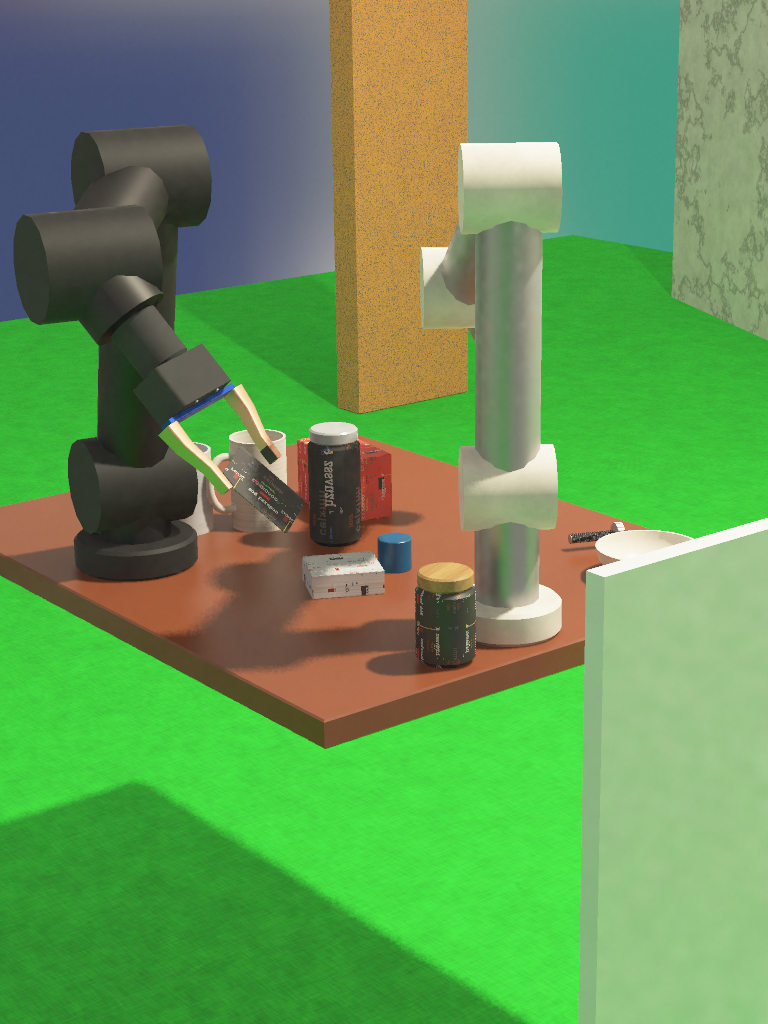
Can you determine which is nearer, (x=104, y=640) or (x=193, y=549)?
(x=193, y=549)

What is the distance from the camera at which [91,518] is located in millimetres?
2217

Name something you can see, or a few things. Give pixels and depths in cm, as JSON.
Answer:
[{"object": "box", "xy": [343, 575], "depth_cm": 214.7}, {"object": "jar", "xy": [334, 484], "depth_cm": 229.3}]

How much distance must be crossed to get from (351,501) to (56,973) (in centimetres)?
80.6

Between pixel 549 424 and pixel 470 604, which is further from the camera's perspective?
pixel 549 424

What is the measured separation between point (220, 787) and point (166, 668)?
0.537 meters

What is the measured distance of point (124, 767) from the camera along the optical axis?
3243mm

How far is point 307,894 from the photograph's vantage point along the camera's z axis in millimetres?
2820

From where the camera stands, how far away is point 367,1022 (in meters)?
2.497

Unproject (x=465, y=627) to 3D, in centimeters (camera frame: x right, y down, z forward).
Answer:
(8.0, 11.4, 193.9)

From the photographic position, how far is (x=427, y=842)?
2.970 m

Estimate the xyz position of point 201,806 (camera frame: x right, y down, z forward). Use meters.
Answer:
(-0.287, 0.463, 3.100)

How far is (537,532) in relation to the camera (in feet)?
6.600

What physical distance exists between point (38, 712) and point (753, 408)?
8.665 feet

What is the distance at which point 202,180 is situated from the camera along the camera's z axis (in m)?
2.060

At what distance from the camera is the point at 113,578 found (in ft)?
7.260

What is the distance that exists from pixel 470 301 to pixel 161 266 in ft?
1.131

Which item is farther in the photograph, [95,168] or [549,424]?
[549,424]
